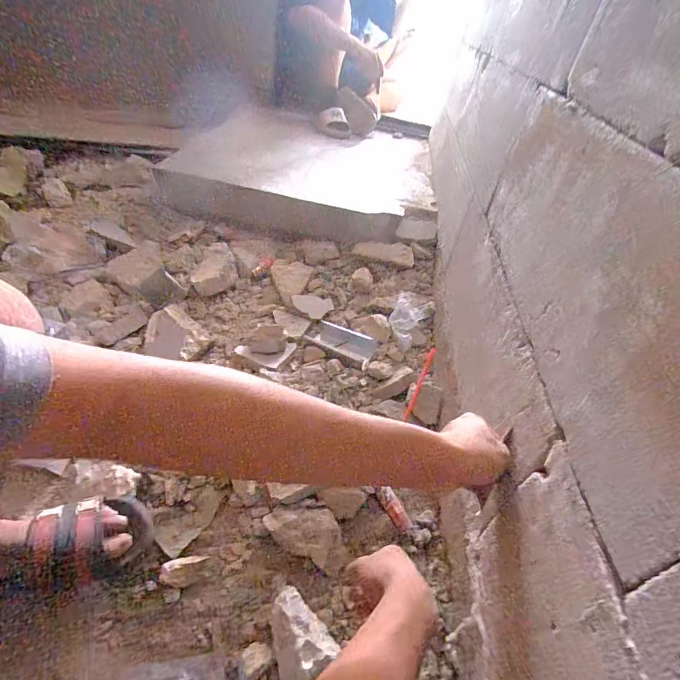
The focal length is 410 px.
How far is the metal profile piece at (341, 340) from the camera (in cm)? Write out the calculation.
Edges: (311, 330), (375, 353)
Real size ≈ 15.3 cm
Apparent size = √((375 - 311)² + (353 - 330)²) = 68 px
Depth = focal length · real size / apparent size = 410 · 15.3 / 68 = 92.2 cm
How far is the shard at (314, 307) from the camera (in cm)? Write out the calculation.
Edges: (290, 299), (333, 309)
Real size ≈ 10.7 cm
Apparent size = √((333 - 290)² + (309 - 299)²) = 44 px
Depth = focal length · real size / apparent size = 410 · 10.7 / 44 = 99.7 cm
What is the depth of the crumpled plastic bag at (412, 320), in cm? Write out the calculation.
Edges: (423, 299), (400, 348)
Real size ≈ 12.8 cm
Apparent size = √((423 - 400)² + (348 - 299)²) = 54 px
Depth = focal length · real size / apparent size = 410 · 12.8 / 54 = 97.2 cm
